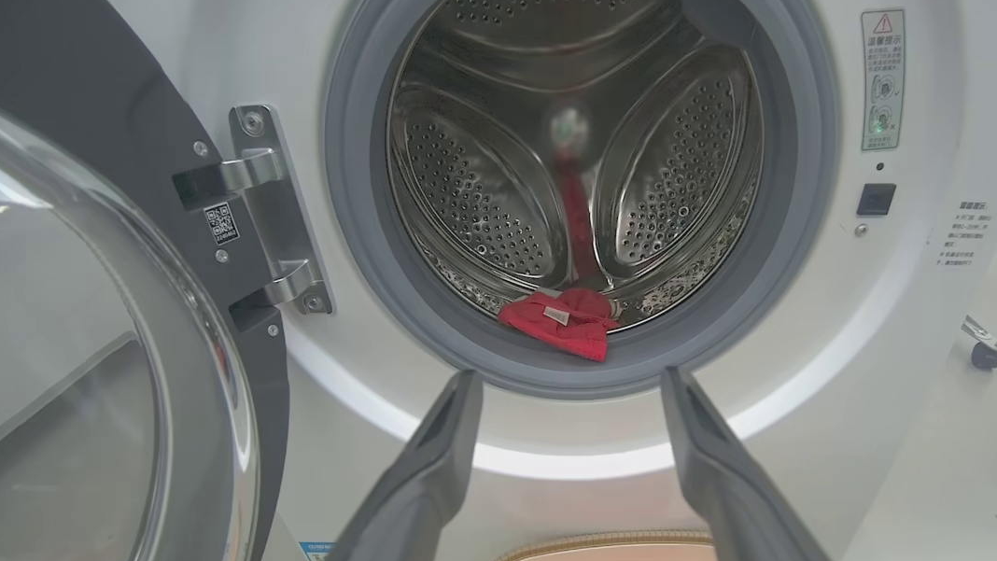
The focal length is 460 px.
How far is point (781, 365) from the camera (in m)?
0.341
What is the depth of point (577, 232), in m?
0.620
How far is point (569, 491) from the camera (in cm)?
37.9
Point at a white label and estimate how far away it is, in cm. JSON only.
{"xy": [881, 21], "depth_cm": 23.2}
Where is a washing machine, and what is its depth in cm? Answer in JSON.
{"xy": [333, 157], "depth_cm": 26.4}
